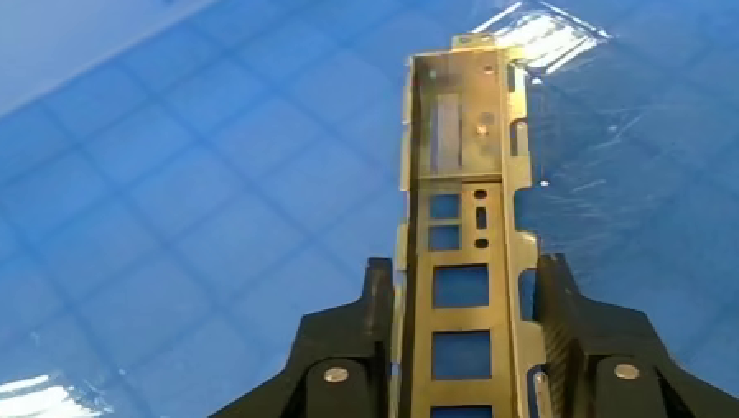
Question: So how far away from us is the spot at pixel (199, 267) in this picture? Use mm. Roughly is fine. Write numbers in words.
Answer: Two hundred eight millimetres.

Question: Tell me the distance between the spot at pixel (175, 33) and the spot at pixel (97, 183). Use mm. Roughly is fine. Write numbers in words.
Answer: Seventy-seven millimetres.

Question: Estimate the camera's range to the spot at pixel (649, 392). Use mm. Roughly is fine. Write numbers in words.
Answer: One hundred nine millimetres.

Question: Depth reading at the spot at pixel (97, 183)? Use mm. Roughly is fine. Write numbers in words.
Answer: Two hundred thirty-seven millimetres.

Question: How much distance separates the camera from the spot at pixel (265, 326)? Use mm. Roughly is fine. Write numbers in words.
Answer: One hundred ninety-one millimetres.

